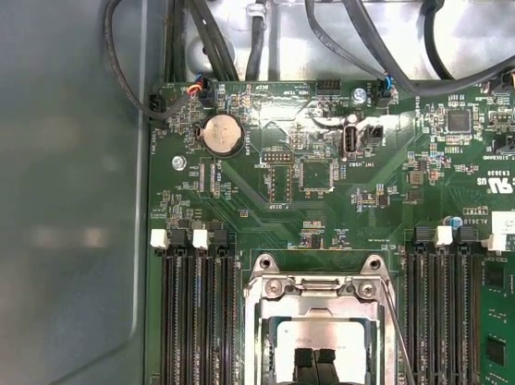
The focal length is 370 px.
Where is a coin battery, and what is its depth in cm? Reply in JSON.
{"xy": [223, 135], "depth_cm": 18.7}
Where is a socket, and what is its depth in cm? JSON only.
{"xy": [259, 274], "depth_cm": 18.7}
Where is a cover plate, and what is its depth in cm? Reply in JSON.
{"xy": [318, 291], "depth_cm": 18.1}
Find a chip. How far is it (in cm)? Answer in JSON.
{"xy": [343, 341], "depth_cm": 17.7}
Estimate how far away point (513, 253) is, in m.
0.16
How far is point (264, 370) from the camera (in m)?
0.18
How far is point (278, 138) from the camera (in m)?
0.19
